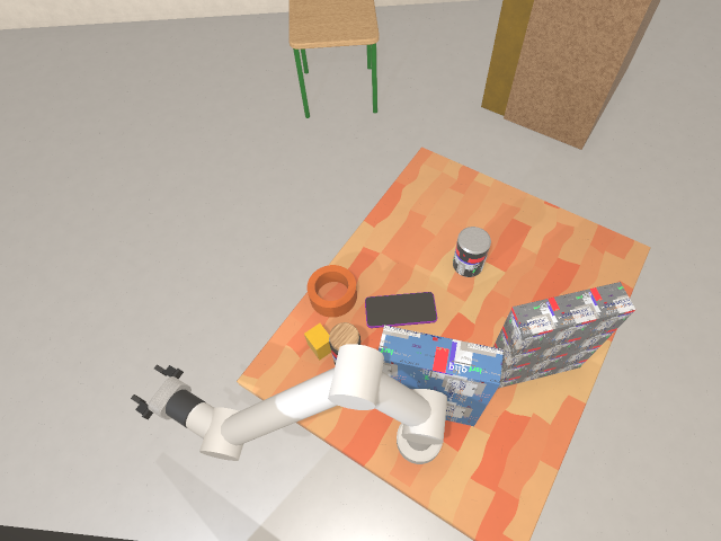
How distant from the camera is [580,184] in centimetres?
248.0

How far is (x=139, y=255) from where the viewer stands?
2373 millimetres

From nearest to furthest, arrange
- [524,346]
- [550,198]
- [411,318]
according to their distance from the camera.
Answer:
1. [524,346]
2. [411,318]
3. [550,198]

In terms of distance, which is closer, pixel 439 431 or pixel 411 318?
pixel 439 431

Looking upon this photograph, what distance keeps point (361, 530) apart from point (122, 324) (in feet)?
4.29

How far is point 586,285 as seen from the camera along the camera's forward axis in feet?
3.77

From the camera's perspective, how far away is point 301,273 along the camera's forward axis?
2283 millimetres

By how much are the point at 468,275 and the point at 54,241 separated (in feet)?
6.98

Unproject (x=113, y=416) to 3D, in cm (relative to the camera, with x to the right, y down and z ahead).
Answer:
(-96.0, 56.8, 198.6)

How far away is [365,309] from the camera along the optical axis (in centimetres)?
113.8

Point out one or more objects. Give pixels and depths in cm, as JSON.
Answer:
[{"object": "phone", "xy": [400, 310], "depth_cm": 113.1}, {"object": "box", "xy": [559, 331], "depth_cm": 81.6}, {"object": "block", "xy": [318, 340], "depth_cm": 104.7}, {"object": "can", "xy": [471, 251], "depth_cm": 108.5}]

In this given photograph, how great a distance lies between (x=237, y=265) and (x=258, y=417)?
1.59 meters

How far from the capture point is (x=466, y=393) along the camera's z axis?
33.15 inches

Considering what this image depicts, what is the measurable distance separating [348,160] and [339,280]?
1.57 meters

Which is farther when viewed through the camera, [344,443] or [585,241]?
[585,241]

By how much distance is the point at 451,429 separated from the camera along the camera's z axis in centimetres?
99.8

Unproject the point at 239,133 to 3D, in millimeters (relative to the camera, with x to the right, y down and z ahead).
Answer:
(-660, -748, 2759)

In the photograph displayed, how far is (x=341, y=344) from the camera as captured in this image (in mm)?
951
